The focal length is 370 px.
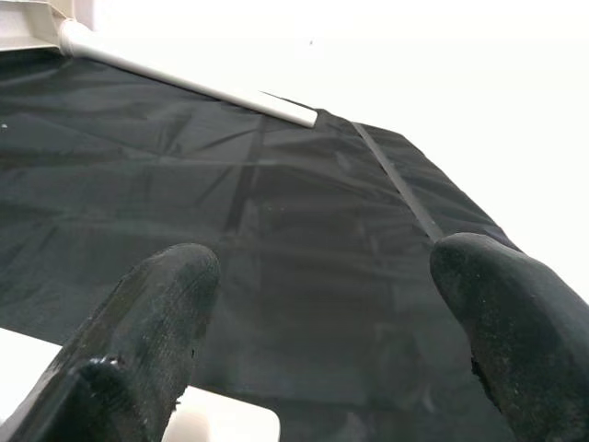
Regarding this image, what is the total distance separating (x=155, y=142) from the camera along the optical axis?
344 mm

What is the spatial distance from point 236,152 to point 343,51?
0.32 m

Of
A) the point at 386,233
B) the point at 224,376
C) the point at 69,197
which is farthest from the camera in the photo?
the point at 386,233

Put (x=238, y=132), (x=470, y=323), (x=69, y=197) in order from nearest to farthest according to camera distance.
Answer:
1. (x=470, y=323)
2. (x=69, y=197)
3. (x=238, y=132)

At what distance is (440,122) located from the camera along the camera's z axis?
2.119 feet

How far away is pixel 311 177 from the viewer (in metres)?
0.37

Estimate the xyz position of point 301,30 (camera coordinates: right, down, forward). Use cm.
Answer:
(1.2, -28.6, 57.4)

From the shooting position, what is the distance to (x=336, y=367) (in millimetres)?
194

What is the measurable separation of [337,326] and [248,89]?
0.41 meters

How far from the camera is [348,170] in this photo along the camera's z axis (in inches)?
16.40

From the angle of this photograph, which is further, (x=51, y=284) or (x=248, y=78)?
(x=248, y=78)

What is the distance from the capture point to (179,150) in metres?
0.34

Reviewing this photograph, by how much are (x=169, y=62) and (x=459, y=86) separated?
1.520 ft

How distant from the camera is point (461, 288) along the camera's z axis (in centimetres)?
8.7

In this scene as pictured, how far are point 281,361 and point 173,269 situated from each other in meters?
0.13

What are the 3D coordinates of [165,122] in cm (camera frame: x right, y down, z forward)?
(-13.5, -9.8, 39.1)

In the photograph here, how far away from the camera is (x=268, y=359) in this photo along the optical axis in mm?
187

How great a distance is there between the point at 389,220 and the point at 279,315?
0.549 feet

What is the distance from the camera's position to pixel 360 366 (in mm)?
198

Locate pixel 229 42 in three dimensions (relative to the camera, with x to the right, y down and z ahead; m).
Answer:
(-0.099, -0.269, 0.578)

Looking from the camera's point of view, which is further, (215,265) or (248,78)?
(248,78)

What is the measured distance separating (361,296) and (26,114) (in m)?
0.31
